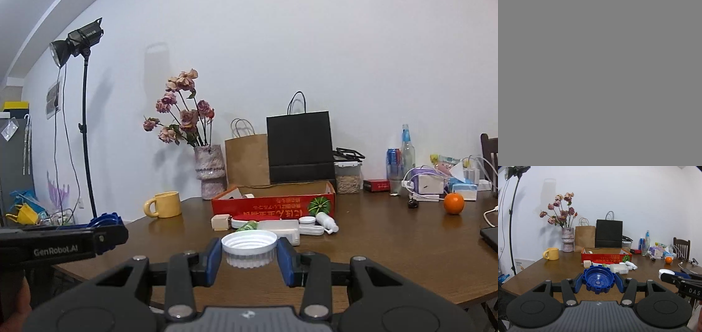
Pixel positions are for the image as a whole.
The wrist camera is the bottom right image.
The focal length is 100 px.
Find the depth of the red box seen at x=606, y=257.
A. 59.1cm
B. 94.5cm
A. 59.1cm
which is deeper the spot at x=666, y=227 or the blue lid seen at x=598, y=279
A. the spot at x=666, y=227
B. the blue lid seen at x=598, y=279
A. the spot at x=666, y=227
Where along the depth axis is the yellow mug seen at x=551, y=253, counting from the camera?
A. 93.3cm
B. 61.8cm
B. 61.8cm
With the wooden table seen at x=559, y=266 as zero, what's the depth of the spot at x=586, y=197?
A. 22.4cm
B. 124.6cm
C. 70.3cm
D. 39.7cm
D. 39.7cm
